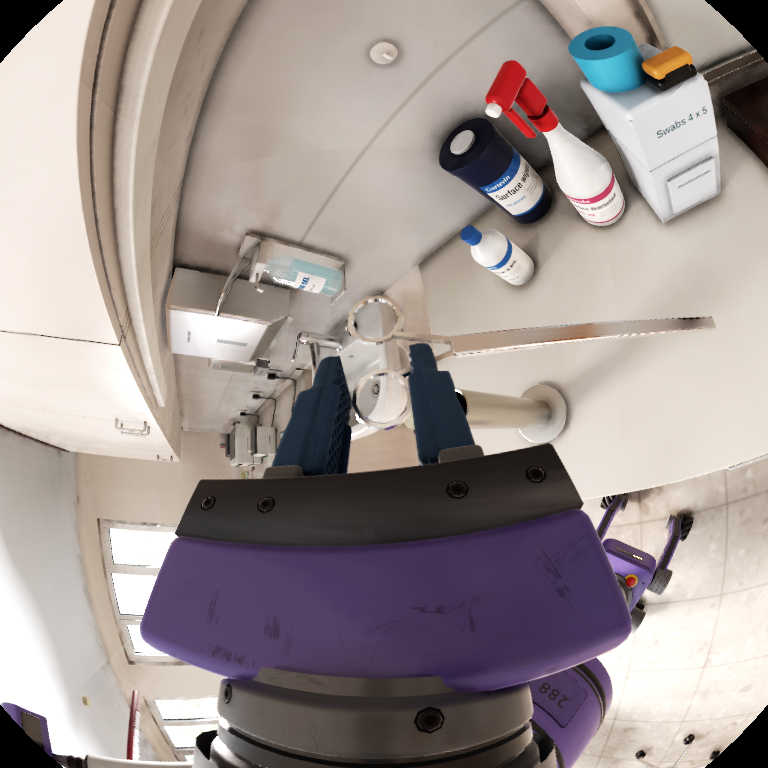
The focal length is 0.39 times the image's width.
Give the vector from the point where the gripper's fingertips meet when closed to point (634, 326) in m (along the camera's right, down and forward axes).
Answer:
(0.168, -0.033, -0.005)

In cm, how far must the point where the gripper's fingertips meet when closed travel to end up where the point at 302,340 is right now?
82.9

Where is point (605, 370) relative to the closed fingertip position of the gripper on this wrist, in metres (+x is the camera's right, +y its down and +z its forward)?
(0.342, -0.015, 0.222)

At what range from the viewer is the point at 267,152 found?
0.40 meters

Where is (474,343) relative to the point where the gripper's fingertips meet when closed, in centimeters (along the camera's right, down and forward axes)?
(5.2, -1.7, 0.4)

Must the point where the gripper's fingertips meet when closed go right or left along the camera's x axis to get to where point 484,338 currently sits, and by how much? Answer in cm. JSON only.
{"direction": "right", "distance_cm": 5.8}

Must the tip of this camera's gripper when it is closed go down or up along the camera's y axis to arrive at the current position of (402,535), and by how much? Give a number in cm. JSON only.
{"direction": "down", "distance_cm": 3.4}

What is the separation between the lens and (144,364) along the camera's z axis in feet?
1.56

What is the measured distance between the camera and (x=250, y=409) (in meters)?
2.03

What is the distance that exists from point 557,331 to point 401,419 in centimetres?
10.4

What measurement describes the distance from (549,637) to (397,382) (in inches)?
30.18

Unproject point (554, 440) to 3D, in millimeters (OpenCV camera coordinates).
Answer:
(281, 93, 437)

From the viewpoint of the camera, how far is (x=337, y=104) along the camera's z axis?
332 millimetres

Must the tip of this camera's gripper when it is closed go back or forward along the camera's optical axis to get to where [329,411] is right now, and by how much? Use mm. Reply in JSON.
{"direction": "back", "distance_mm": 44}

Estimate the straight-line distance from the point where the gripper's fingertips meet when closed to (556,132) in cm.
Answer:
39.4

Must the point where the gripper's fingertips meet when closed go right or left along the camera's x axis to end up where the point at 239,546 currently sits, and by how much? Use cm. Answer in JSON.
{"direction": "left", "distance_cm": 2.8}

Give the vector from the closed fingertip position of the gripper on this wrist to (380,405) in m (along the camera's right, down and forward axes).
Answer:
(-0.006, 0.062, 0.637)

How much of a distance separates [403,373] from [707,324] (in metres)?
0.26

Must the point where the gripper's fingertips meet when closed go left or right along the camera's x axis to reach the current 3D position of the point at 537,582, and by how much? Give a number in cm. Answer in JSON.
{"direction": "right", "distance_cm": 2.8}

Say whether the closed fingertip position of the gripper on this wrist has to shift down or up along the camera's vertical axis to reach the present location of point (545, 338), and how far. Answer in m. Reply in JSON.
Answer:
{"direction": "up", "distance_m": 0.021}
